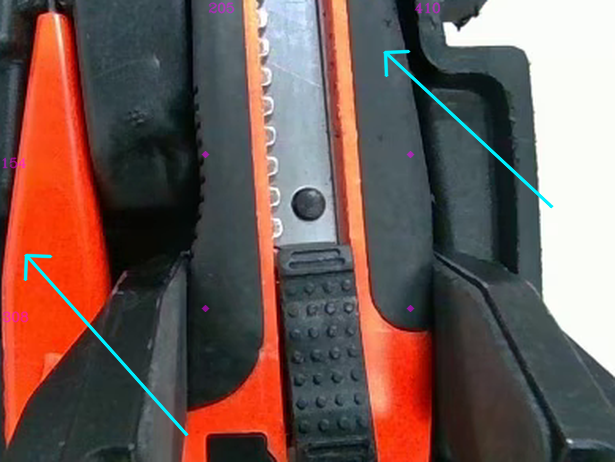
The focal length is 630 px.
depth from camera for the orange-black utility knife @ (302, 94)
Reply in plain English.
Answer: The orange-black utility knife @ (302, 94) appears at a camera distance of 10.0 cm.
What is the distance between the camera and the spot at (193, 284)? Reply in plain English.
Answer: The distance from the camera to the spot at (193, 284) comes out to 9.3 cm.
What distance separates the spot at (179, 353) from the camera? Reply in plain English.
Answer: Seen from the camera, the spot at (179, 353) lies at a depth of 8.8 cm.
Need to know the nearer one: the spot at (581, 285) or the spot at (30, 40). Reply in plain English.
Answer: In this photo, of the spot at (581, 285) and the spot at (30, 40), the one closer to the camera is the spot at (30, 40).
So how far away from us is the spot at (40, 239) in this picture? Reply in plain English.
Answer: From the viewpoint of this photo, the spot at (40, 239) is 9.3 cm away.
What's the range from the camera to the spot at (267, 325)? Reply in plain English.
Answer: From the lens, the spot at (267, 325) is about 9.3 cm away.
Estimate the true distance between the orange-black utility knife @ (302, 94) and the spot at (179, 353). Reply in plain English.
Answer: Measured in 3D, the distance from the orange-black utility knife @ (302, 94) to the spot at (179, 353) is 4.5 cm.
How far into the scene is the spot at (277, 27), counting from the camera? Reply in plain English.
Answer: Relative to the camera, the spot at (277, 27) sits at a depth of 10.1 cm.
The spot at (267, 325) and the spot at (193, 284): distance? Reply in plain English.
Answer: The distance of the spot at (267, 325) from the spot at (193, 284) is about 1.3 cm.
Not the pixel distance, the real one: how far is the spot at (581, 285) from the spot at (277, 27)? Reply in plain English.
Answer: The Euclidean distance from the spot at (581, 285) to the spot at (277, 27) measures 7.5 cm.
